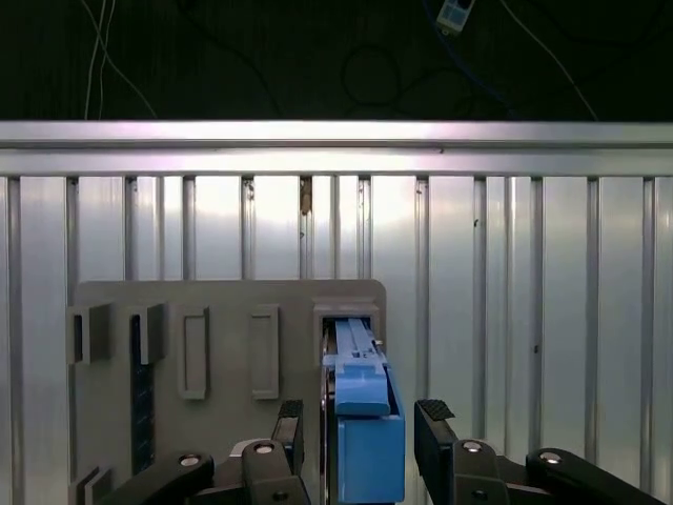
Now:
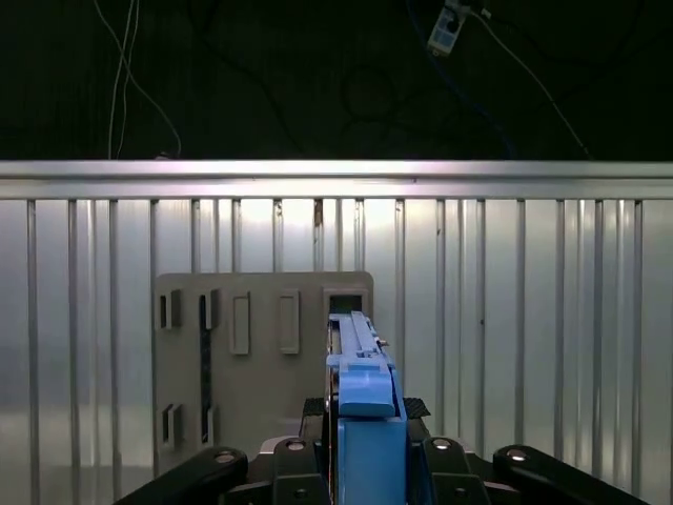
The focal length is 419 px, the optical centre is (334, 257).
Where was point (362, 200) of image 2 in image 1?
[368, 178]
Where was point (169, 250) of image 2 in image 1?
[94, 251]
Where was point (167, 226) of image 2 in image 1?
[91, 216]
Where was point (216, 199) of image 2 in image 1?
[160, 176]
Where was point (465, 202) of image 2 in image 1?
[514, 181]
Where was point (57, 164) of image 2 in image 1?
out of view
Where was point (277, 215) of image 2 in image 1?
[247, 199]
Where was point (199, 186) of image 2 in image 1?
[136, 158]
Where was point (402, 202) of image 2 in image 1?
[424, 181]
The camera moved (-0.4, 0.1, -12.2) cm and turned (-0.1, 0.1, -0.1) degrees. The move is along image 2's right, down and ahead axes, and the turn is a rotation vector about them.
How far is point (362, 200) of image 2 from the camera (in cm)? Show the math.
In image 1: (368, 178)
Lens distortion: small
With the camera's turn undone = (368, 178) rotated by (0.1, -0.1, 0.1) degrees = (367, 177)
Shift in y = 177 − 200 = -23 px
Pixels from centre = 177 − 257 = -80 px
Depth = (focal length × move down − pixels from centre × move ahead) ÷ shift = (419 × 0.1 − (-80) × (-12.2)) ÷ (-23) = (41.9 − 976) ÷ (-23) = -934.1 ÷ (-23) = 40.6 cm
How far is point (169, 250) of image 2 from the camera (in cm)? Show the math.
In image 1: (94, 251)
Lens distortion: small
With the camera's turn undone = (94, 251) rotated by (0.1, -0.1, 0.1) degrees = (93, 250)
Shift in x = 93 − 169 = -76 px
Pixels from centre = 93 − 334 = -241 px
Depth = (focal length × move right − pixels from centre × move ahead) ÷ shift = (419 × (-0.4) − (-241) × (-12.2)) ÷ (-76) = (-167.6 − 2940.2) ÷ (-76) = -3107.8 ÷ (-76) = 40.9 cm
